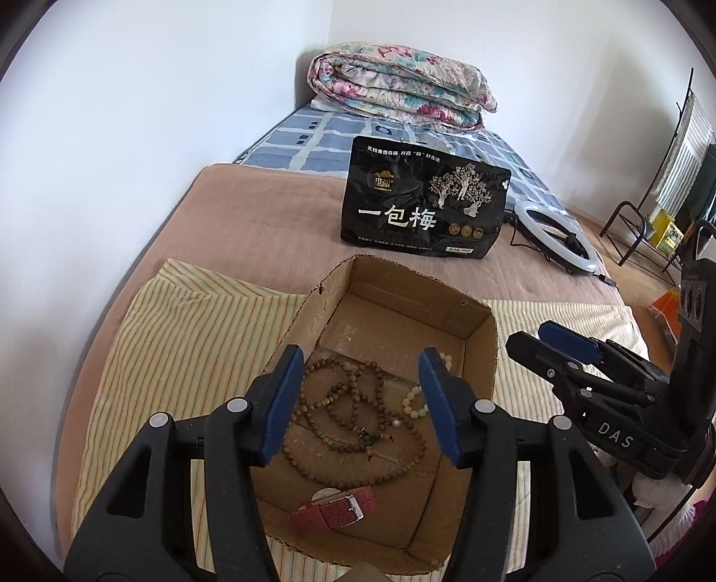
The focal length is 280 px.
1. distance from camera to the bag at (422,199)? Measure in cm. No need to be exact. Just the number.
36
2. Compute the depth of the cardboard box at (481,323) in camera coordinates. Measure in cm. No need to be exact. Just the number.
27
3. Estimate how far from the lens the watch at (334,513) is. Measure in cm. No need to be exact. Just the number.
13
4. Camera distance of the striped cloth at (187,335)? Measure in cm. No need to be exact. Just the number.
25
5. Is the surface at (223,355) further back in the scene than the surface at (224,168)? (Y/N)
N.
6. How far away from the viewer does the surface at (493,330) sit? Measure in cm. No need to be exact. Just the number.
24
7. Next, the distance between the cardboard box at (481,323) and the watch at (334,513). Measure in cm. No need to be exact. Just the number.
23
